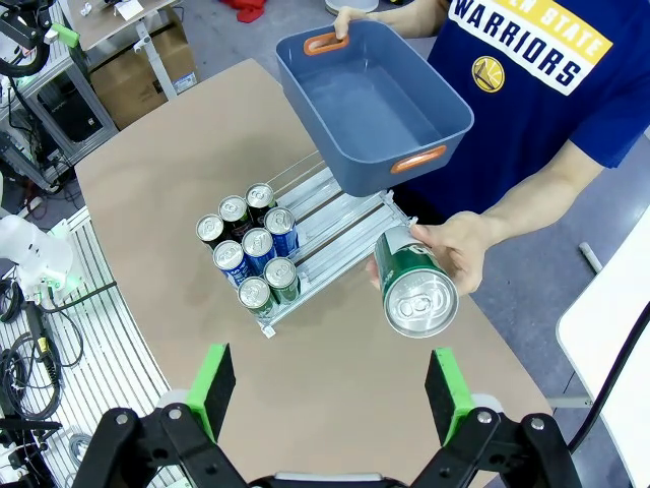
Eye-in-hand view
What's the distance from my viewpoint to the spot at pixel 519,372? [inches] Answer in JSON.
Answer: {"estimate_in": 25.7}
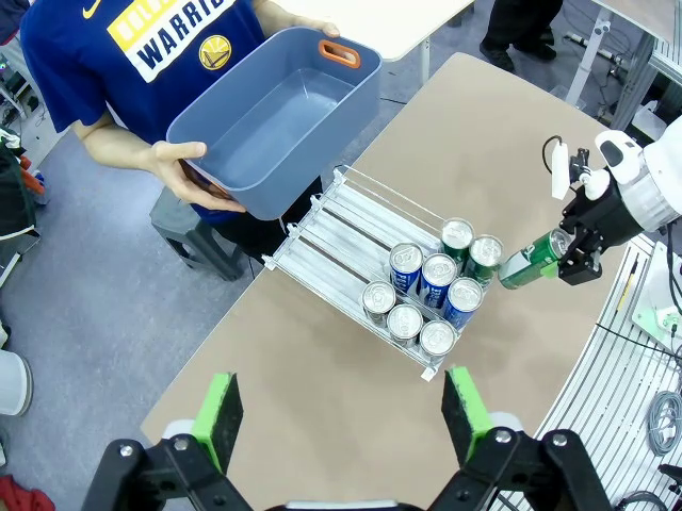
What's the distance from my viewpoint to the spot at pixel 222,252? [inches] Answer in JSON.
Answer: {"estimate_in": 62.2}
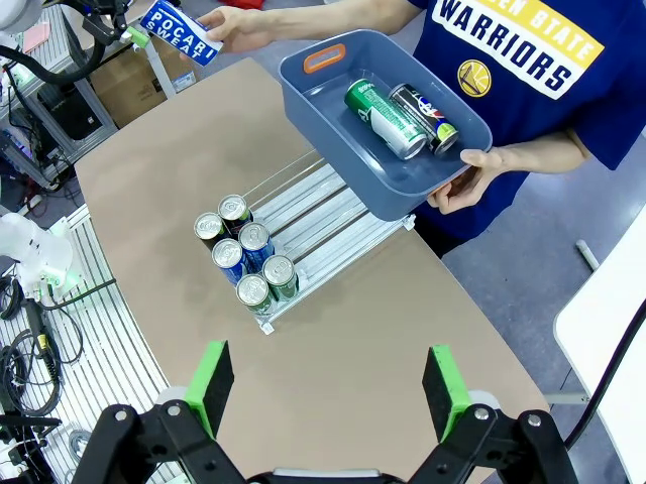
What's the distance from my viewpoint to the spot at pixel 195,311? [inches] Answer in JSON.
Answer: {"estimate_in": 27.4}
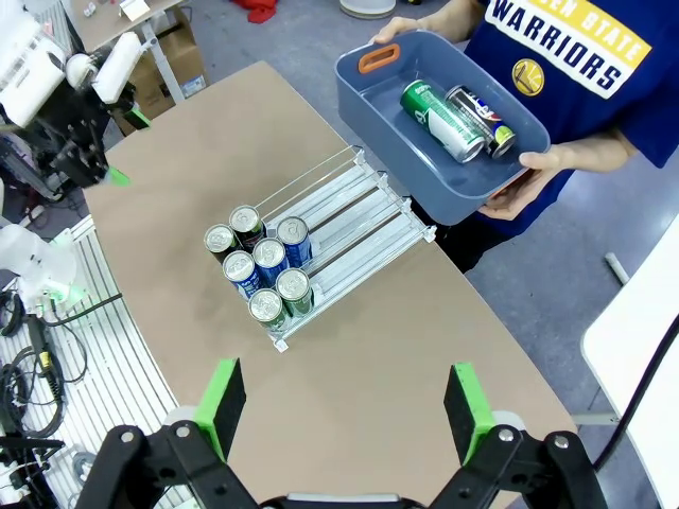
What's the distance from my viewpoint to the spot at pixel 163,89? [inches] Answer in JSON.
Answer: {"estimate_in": 70.4}
